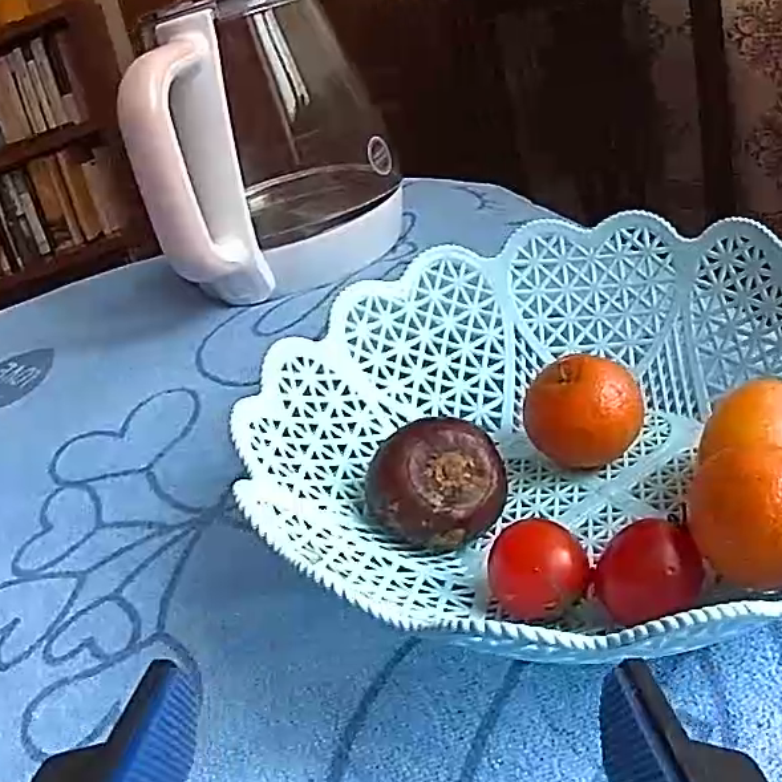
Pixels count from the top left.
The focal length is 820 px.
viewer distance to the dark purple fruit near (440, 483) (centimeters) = 24
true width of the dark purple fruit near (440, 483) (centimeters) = 4
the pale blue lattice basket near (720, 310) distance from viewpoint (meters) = 0.29
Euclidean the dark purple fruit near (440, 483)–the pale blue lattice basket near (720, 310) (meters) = 0.13
